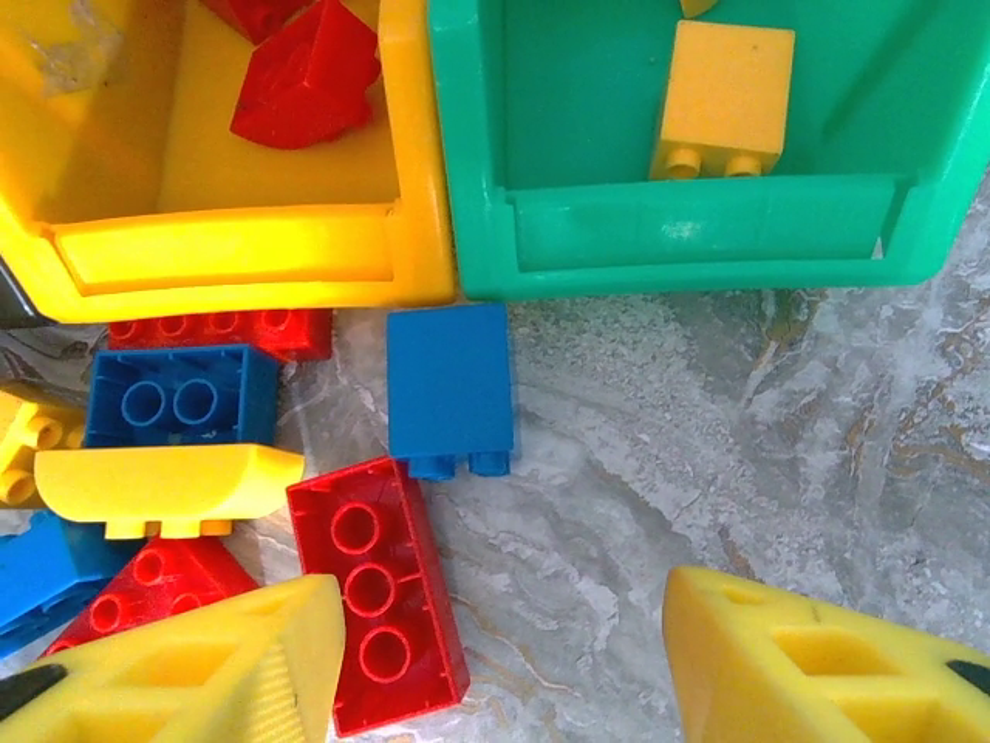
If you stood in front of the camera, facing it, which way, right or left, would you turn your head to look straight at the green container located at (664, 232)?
left
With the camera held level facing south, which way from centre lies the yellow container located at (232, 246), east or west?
east
